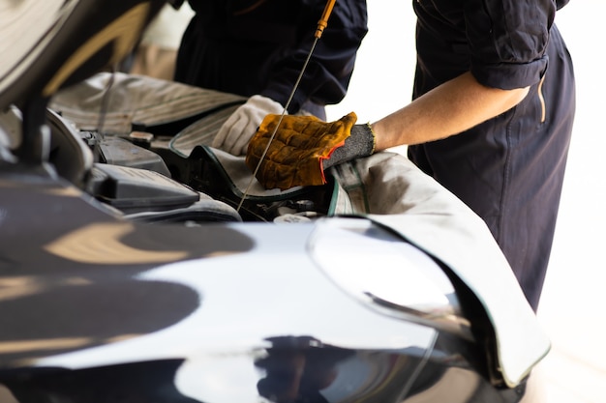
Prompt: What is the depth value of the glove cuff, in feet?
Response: about 6.0 ft

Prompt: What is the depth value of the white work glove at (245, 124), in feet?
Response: about 6.6 ft

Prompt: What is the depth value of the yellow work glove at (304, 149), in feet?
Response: about 6.0 ft

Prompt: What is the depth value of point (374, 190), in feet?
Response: about 5.7 ft

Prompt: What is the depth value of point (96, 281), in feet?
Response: about 4.3 ft

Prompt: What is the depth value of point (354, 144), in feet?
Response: about 6.0 ft

